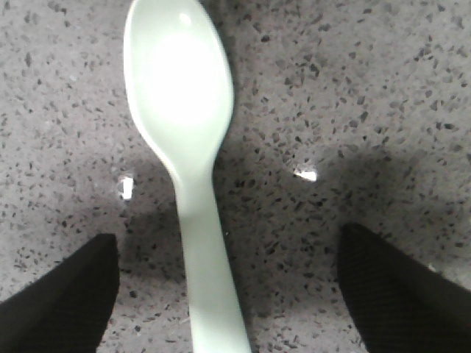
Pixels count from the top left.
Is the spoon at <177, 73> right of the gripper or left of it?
left
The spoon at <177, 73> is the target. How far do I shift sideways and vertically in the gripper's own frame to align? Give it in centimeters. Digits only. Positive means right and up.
[-1.5, 5.6]
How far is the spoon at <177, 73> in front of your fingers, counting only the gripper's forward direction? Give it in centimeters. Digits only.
1.0
